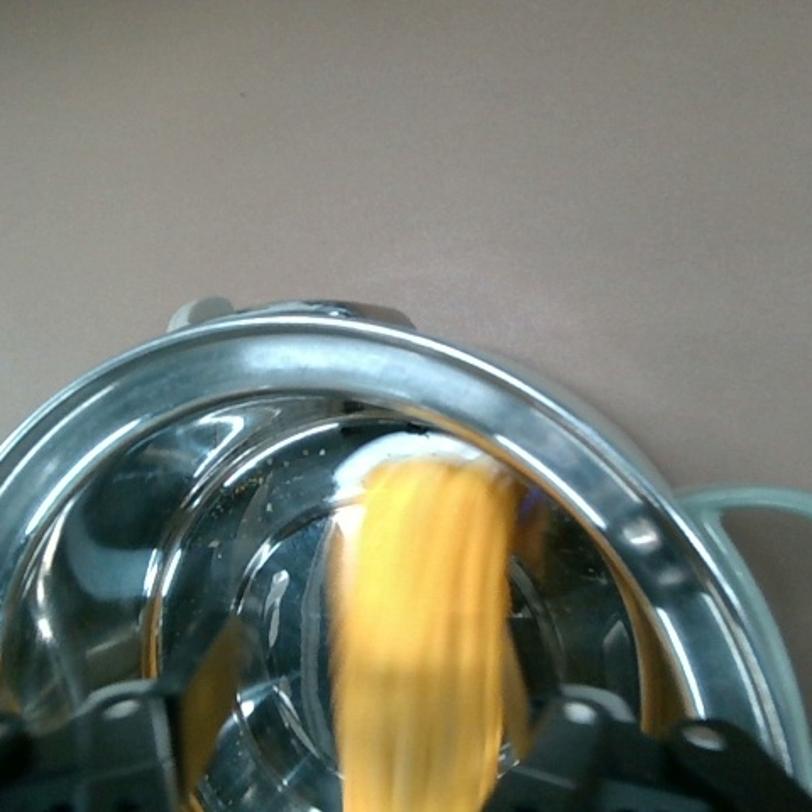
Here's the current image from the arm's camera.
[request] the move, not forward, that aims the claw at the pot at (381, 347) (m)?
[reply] 0.002 m to the right; 0.075 m up.
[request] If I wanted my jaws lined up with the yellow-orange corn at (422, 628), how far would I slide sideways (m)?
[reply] 0.012 m to the right.
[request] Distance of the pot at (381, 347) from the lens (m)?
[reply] 0.158 m.
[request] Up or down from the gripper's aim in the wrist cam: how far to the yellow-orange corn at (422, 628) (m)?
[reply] 0.004 m up.
